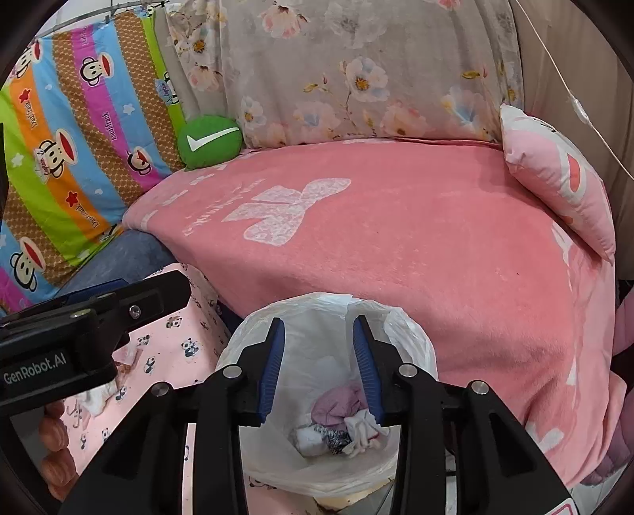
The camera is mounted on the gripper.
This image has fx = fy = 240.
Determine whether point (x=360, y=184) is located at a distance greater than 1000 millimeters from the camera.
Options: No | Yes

No

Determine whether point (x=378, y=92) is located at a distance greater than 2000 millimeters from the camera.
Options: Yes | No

No

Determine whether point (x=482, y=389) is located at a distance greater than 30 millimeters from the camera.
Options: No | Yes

Yes

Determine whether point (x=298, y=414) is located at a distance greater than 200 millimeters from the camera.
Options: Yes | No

Yes

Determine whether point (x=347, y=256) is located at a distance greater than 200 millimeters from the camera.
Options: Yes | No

Yes

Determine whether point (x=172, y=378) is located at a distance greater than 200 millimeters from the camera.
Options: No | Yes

Yes

